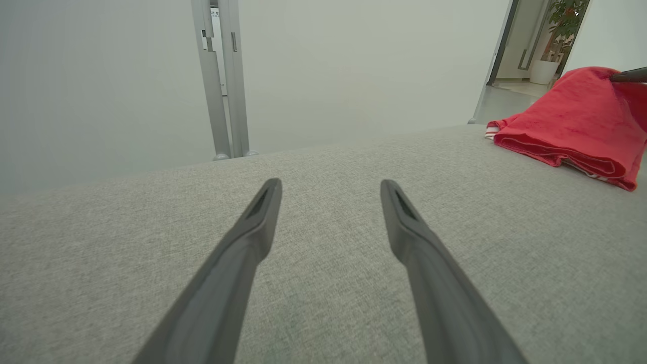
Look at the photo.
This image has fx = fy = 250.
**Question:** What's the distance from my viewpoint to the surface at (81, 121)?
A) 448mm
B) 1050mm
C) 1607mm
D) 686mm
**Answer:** A

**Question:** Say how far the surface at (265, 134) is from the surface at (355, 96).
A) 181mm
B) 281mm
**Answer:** B

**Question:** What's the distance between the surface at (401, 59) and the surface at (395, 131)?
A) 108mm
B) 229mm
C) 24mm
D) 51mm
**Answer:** B

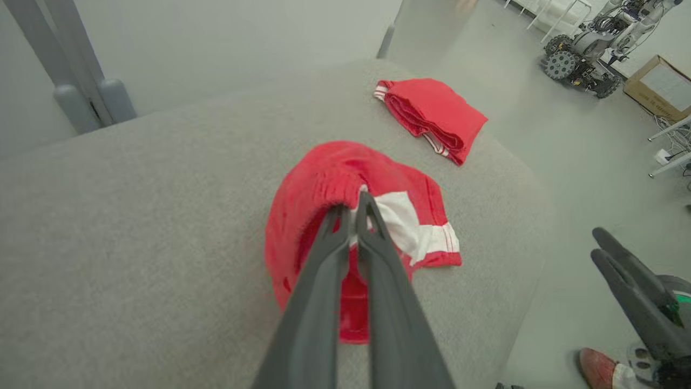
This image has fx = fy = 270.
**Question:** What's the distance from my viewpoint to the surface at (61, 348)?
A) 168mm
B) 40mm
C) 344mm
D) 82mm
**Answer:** A

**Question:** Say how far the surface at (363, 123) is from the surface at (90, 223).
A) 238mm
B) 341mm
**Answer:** B

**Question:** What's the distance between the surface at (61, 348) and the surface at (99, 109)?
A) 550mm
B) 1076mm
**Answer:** A

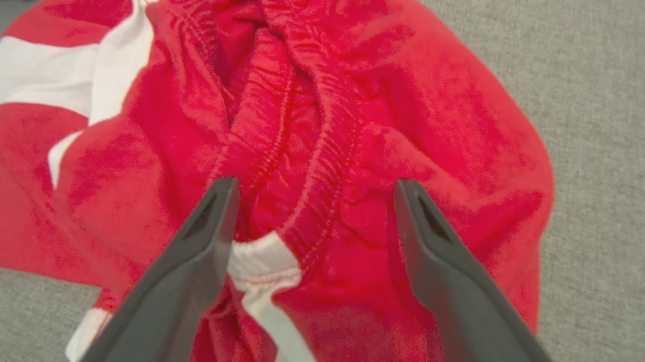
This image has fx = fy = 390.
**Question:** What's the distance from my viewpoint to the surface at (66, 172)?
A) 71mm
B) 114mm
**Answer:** B

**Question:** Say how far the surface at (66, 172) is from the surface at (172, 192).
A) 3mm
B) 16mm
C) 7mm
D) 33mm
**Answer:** D

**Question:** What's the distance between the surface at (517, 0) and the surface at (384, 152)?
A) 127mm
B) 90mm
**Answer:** A

